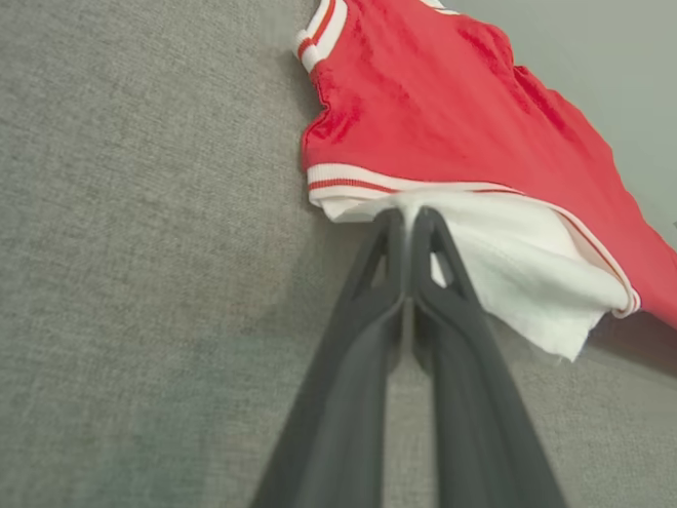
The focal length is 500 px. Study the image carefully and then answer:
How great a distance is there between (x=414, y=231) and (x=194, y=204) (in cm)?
9.2

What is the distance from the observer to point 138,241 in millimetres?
148

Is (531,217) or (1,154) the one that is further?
(531,217)

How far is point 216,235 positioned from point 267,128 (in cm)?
5.5

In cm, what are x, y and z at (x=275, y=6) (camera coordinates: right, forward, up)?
(-3.1, 23.6, 12.1)

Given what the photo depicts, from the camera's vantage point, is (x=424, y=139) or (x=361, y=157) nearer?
(x=361, y=157)

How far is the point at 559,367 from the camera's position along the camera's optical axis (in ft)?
0.82

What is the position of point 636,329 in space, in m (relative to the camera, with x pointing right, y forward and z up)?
(0.207, 0.332, -0.054)

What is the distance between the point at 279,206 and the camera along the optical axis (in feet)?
0.60

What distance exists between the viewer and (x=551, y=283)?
170 mm

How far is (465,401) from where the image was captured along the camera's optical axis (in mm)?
68

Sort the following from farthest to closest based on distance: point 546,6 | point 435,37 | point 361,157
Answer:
point 546,6, point 435,37, point 361,157

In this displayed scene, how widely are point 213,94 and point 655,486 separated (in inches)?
11.98

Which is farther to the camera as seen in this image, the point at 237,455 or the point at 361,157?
the point at 361,157

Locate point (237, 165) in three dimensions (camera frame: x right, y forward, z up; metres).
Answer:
(-0.035, 0.179, 0.032)

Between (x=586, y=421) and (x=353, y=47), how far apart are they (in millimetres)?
224

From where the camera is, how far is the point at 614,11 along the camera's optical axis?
0.72 meters

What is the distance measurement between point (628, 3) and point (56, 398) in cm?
89.2

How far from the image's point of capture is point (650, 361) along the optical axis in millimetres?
327

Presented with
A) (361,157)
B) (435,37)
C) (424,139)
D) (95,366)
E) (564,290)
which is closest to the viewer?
(95,366)

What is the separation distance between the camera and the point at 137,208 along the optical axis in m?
0.15

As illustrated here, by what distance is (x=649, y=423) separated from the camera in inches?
11.48

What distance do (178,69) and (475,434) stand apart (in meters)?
0.17
